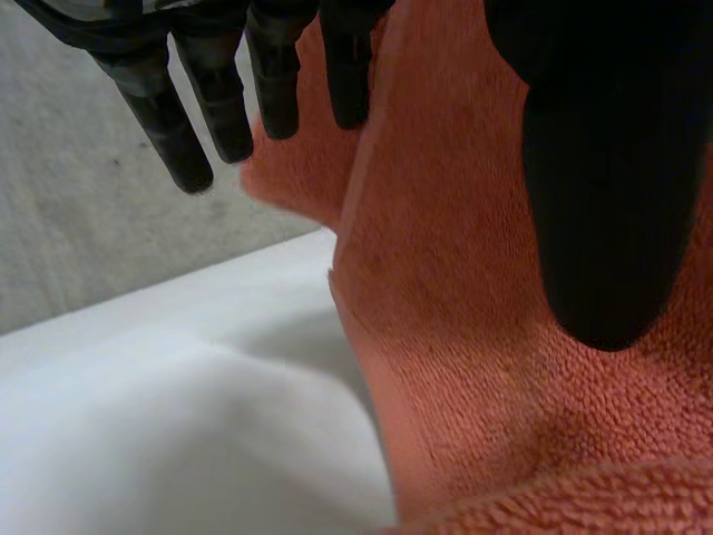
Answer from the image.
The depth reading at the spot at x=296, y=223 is 70.0 cm.
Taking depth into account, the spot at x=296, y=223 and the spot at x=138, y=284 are 25.7 cm apart.
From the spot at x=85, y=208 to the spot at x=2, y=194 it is 7.3 cm.
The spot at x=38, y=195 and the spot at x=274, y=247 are 29.1 cm apart.
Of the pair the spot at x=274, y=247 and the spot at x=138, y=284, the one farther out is the spot at x=274, y=247.
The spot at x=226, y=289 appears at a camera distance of 44.5 cm.
